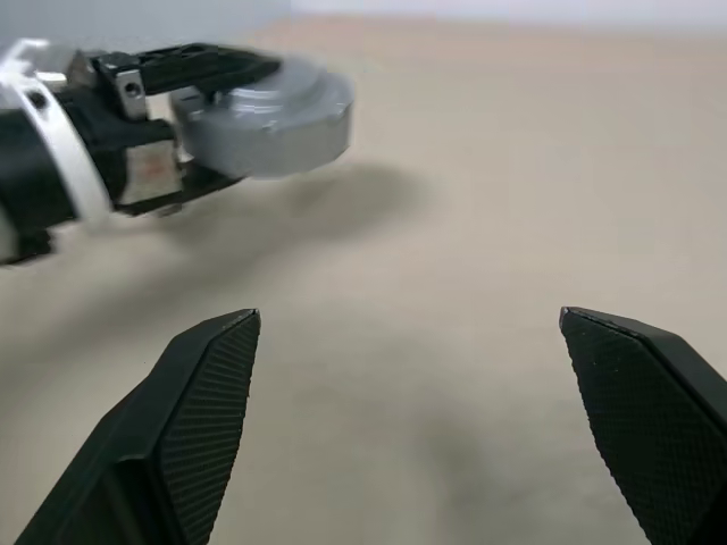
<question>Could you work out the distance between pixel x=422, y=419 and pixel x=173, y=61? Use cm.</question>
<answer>The segment joining pixel x=422, y=419 and pixel x=173, y=61 has a length of 18.4 cm.</answer>
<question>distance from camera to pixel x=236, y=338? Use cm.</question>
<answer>Pixel x=236, y=338 has a depth from the camera of 8.8 cm.</answer>
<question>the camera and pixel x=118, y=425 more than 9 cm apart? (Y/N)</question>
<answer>N</answer>
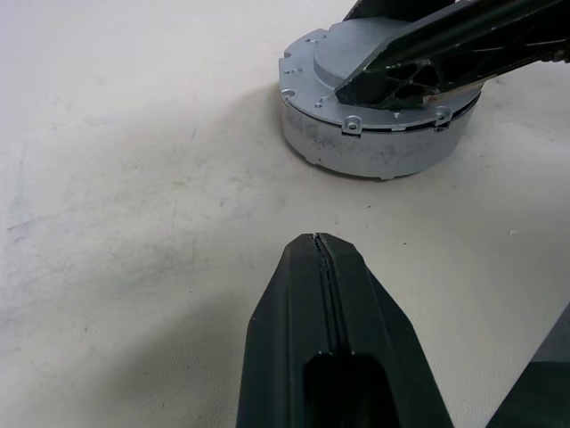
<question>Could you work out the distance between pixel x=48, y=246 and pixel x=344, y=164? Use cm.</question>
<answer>The segment joining pixel x=48, y=246 and pixel x=344, y=164 has a length of 12.1 cm.</answer>
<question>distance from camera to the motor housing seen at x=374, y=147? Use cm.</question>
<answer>The motor housing seen at x=374, y=147 has a depth from the camera of 13.5 cm.</answer>
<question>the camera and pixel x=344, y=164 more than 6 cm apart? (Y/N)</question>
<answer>Y</answer>
